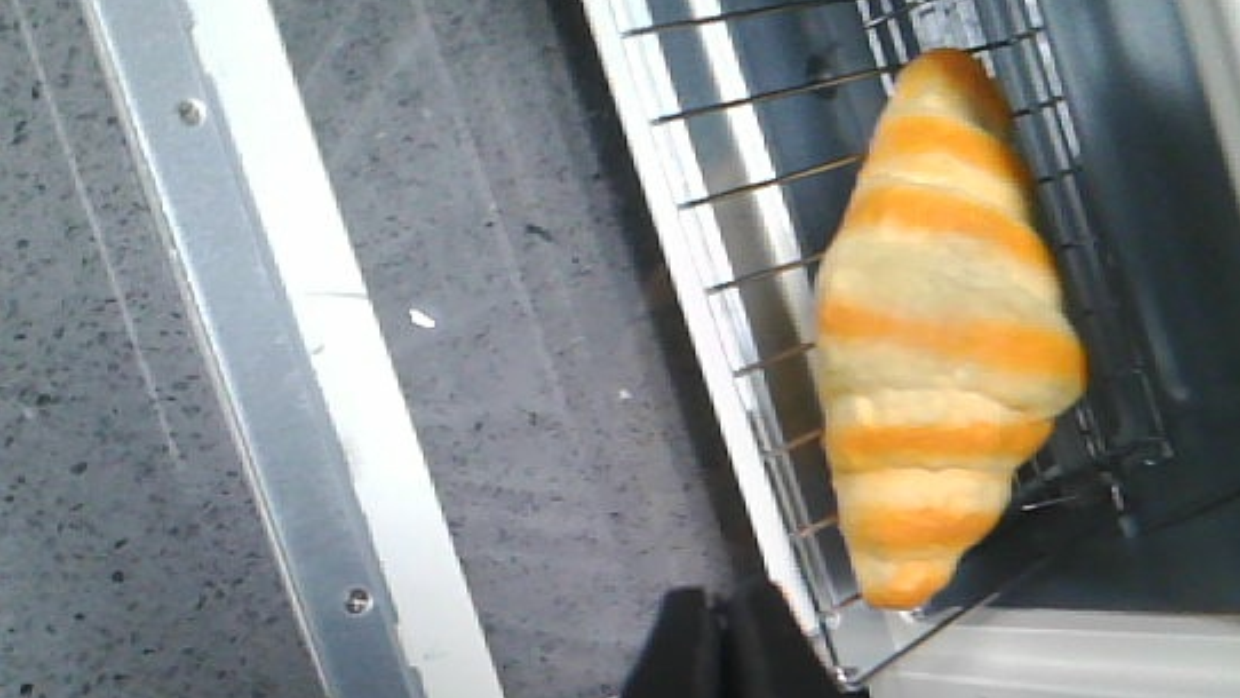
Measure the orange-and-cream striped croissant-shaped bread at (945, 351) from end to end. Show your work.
Actual size ≈ 14.0 cm
Edges: (896, 80), (980, 537)
Size in the image = √((980 − 896)² + (537 − 80)²) = 465 px
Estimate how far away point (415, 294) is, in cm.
32.2
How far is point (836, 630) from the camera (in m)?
0.353
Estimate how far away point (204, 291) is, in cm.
25.5
